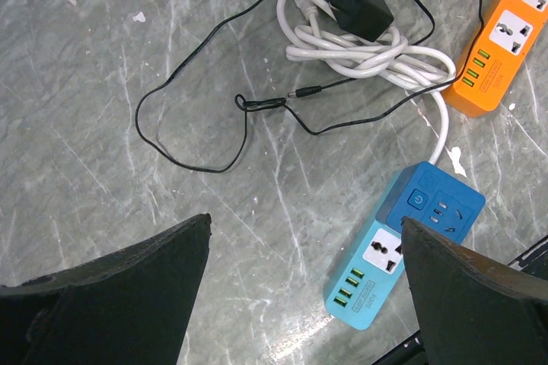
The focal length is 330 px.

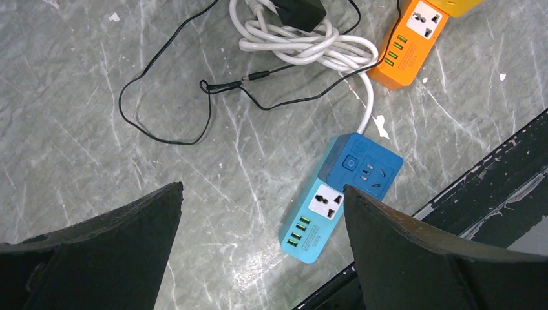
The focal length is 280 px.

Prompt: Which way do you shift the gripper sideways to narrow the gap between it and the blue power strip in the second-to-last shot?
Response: right

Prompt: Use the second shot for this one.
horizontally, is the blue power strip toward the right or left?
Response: right

